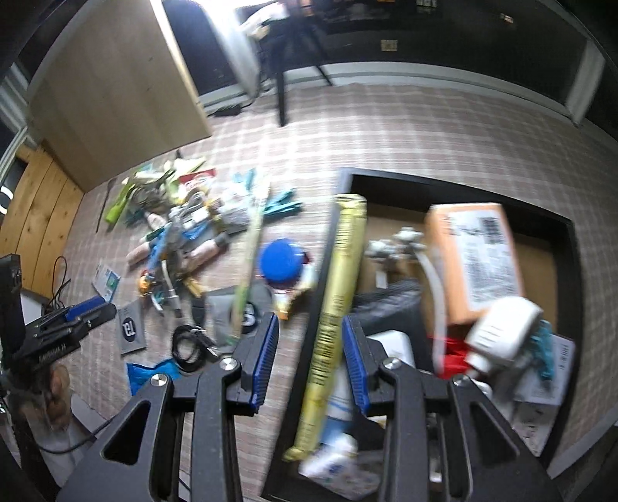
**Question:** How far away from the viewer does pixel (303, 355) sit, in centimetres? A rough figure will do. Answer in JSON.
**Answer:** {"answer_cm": 18}

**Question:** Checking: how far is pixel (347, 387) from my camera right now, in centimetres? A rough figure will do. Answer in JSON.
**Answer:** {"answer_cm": 17}

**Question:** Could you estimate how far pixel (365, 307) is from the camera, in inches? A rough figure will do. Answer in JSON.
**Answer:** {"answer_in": 7}

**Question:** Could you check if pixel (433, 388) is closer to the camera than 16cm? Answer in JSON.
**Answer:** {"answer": true}

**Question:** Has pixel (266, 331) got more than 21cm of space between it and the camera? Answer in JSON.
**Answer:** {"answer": false}

